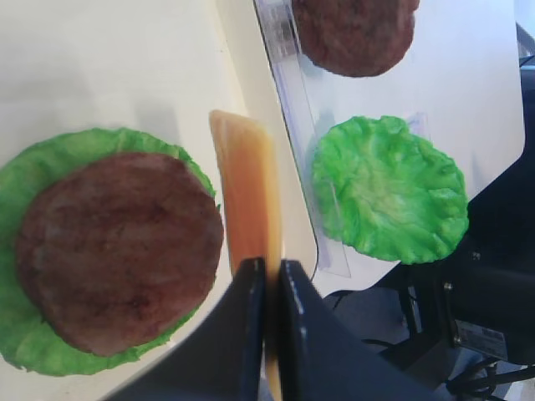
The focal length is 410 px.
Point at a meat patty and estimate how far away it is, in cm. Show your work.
Location: (119, 241)
Edges: (68, 177), (176, 321)
Size in pixels = √((176 - 68)² + (321 - 177)²) = 180 px
Actual size ≈ 8.2 cm
Depth = focal length × actual size / size in pixels = 410 × 8.2 / 180 = 18.7 cm
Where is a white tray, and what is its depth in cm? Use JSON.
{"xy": [142, 64], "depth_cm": 22.7}
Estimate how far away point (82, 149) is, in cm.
18.5
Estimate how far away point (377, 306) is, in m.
1.52
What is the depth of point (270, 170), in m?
0.12
